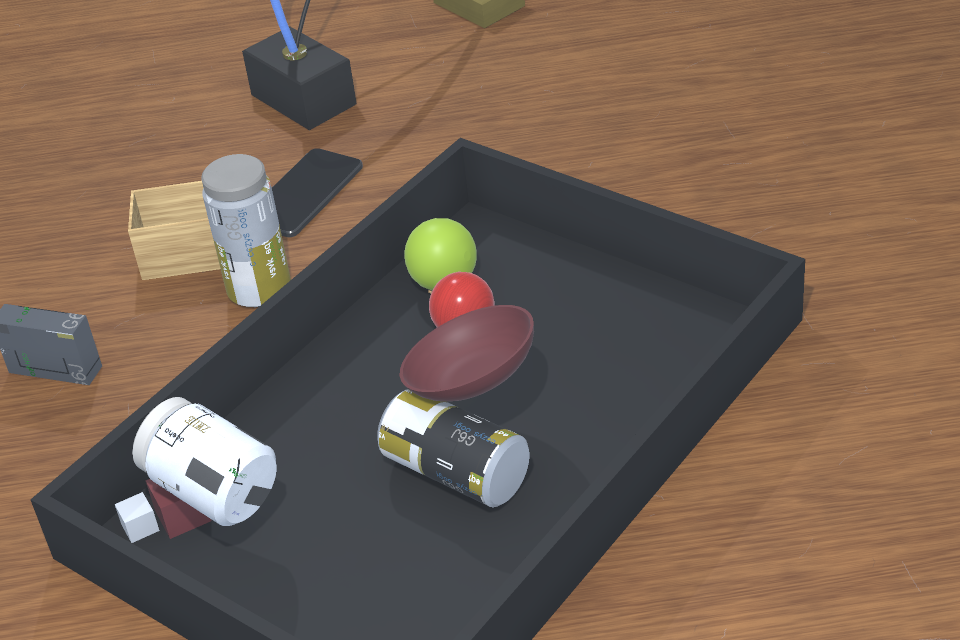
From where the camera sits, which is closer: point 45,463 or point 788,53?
point 45,463

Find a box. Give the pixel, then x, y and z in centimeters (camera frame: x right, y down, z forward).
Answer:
[48,344], at (-41.0, 2.3, 157.9)

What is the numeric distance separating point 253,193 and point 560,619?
51.9 cm

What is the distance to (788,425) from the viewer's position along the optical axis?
1.48m

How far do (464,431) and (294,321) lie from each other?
0.26 metres

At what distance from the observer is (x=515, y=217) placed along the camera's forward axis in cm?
173.4

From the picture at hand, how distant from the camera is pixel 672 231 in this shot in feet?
5.26

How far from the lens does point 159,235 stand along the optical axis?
168.5cm

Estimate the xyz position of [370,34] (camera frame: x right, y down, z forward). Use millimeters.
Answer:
(-135, -352, 2050)

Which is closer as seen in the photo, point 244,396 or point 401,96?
point 244,396

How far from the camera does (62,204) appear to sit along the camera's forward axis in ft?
6.02

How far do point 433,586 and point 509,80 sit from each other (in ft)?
2.50

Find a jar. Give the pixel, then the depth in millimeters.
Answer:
(245, 229), 1599 millimeters

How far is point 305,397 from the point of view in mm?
1558

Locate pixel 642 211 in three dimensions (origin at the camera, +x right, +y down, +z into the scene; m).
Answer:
(0.158, -0.105, 1.612)

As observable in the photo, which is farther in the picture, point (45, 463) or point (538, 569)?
point (45, 463)

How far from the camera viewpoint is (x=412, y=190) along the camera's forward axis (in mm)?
1672

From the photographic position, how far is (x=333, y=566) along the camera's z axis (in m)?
1.40

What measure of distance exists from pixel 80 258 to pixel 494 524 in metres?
0.60
